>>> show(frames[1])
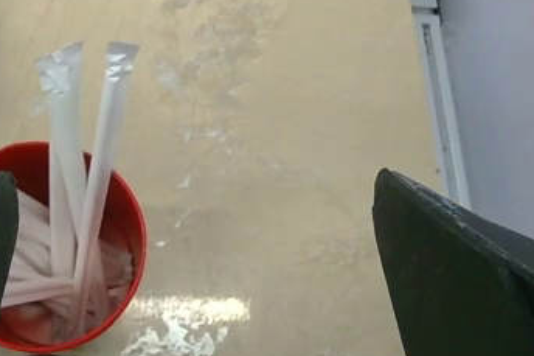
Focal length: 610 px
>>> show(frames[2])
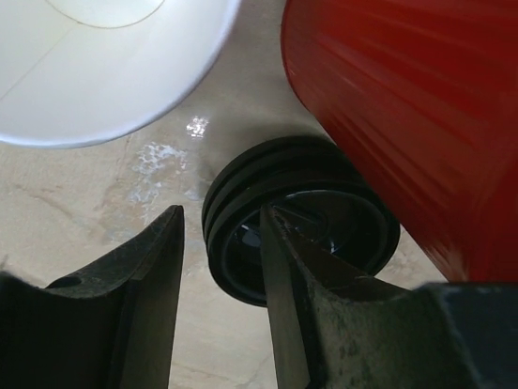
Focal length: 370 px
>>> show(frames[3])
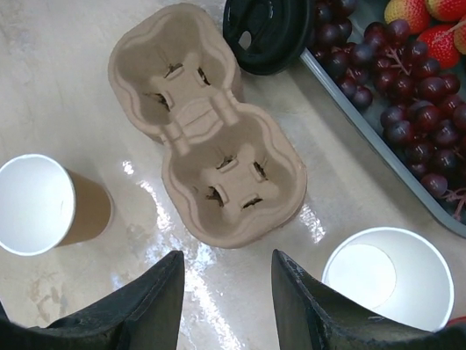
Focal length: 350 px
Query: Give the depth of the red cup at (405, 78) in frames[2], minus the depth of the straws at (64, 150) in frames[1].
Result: -8.7 inches.
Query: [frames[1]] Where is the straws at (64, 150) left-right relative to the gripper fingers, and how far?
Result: 2.6 inches left.
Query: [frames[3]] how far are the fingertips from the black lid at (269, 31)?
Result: ~8.5 inches.
